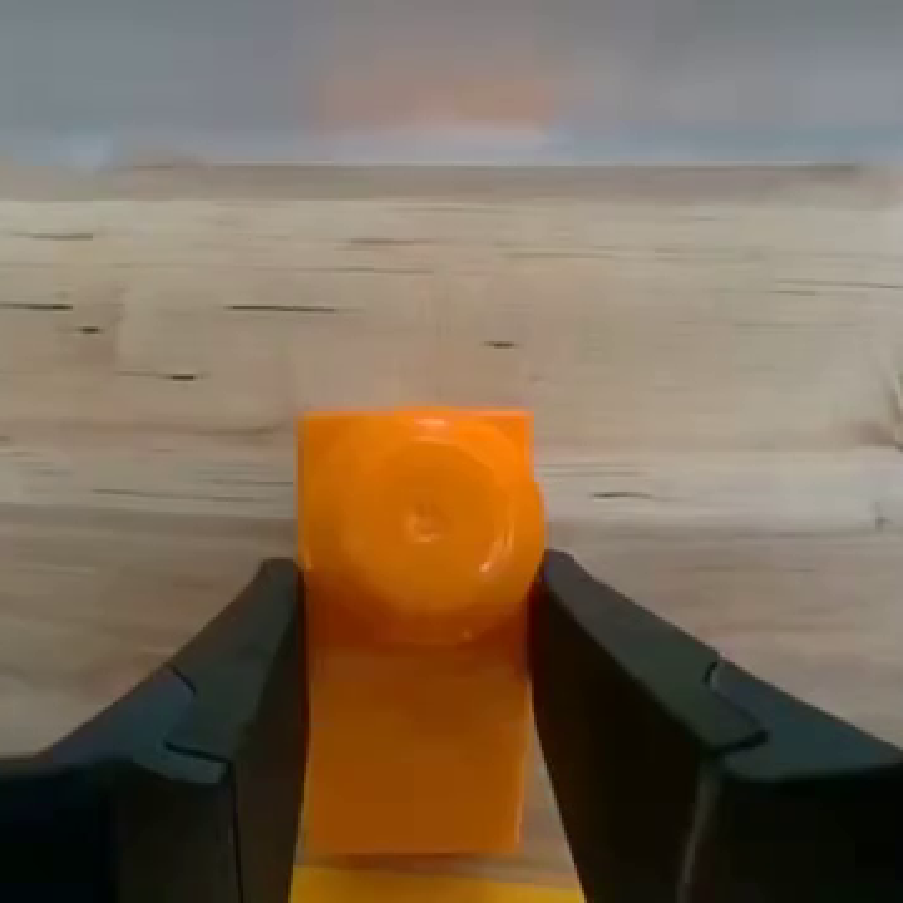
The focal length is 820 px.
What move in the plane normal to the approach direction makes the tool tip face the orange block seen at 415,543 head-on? 0.002 metres left / 0.011 metres up
